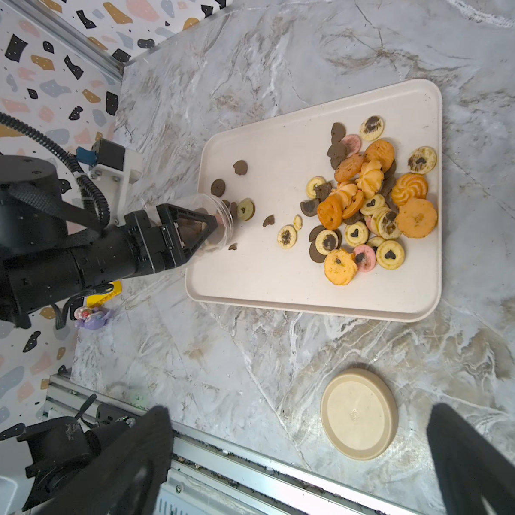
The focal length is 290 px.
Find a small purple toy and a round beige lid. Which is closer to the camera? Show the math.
Small purple toy: pixel (90, 317), depth ≈ 56.6 cm
Round beige lid: pixel (359, 412), depth ≈ 30.5 cm
Depths: 30.5 < 56.6
Closer: round beige lid
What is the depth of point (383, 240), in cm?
33.3
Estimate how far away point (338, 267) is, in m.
0.346
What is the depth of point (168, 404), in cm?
46.4
